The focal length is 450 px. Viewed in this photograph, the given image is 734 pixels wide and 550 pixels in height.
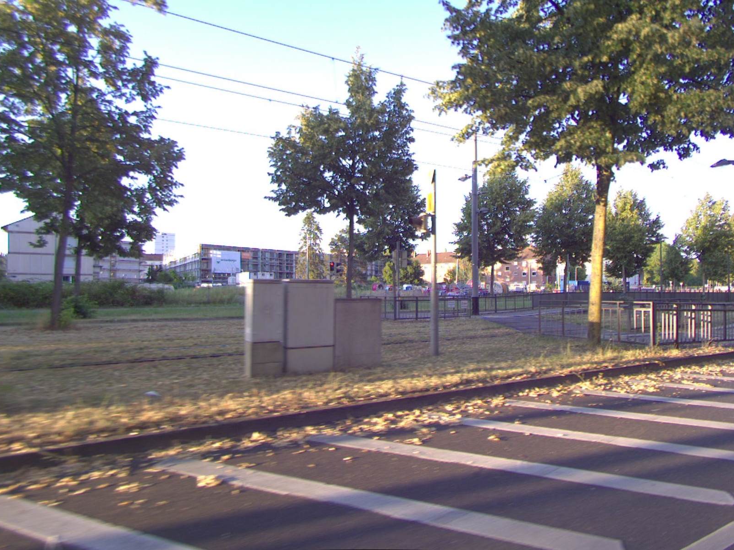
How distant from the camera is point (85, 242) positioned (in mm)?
24687

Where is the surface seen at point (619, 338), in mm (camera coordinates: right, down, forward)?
(5562, 1357, 9848)

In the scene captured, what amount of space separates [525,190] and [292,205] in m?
25.4

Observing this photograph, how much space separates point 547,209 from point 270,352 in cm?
4139

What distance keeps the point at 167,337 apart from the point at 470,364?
7.64m

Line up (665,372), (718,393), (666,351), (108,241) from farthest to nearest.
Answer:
(108,241), (666,351), (665,372), (718,393)

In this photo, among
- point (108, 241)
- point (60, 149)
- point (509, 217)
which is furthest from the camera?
point (509, 217)

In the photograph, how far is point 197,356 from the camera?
8.01 meters

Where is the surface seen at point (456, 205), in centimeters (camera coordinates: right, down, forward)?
(764, -572, 3839)

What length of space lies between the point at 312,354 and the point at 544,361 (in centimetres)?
364

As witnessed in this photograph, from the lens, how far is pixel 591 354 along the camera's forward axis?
25.9 feet

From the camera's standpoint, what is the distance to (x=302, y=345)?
22.2 ft

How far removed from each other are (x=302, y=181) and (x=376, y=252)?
15189 millimetres

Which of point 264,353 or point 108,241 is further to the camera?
point 108,241

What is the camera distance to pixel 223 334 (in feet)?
36.9

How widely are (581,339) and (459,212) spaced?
3174 centimetres

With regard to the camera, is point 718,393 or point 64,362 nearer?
point 718,393

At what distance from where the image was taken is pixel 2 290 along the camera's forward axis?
31.2 metres

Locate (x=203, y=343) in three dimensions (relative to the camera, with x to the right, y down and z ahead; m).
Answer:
(-3.54, 1.42, 9.85)

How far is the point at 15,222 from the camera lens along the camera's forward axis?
62.9 meters

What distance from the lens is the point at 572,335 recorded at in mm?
10622

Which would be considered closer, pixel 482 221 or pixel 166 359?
pixel 166 359

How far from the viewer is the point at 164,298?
36311 mm
